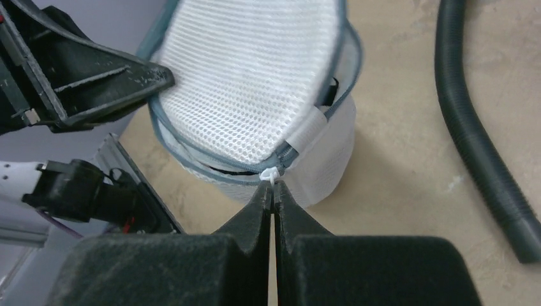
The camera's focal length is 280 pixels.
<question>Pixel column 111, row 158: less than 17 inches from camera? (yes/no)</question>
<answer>No</answer>
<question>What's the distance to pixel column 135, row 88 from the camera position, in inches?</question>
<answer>8.2 inches</answer>
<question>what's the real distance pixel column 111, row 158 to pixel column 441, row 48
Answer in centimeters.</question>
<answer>68.2 centimeters</answer>
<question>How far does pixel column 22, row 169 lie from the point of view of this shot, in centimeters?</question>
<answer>38.4 centimeters</answer>
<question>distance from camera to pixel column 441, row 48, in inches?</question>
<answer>10.8 inches</answer>
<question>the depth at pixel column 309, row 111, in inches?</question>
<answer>5.9 inches</answer>
